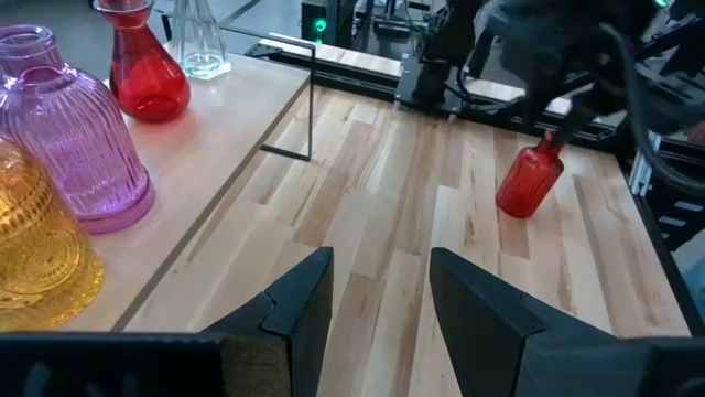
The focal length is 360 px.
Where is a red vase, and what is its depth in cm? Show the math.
Pixel: (537, 167)
Opposite edges: (513, 162), (551, 186)
Span in pixels = √((551 - 513)² + (186 - 162)²) = 45 px
Real span ≈ 5.8 cm
Depth = focal length · real span / span in pixels = 360 · 5.8 / 45 = 46.4 cm
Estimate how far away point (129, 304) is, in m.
0.222
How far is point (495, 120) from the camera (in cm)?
67.6
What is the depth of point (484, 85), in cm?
78.7
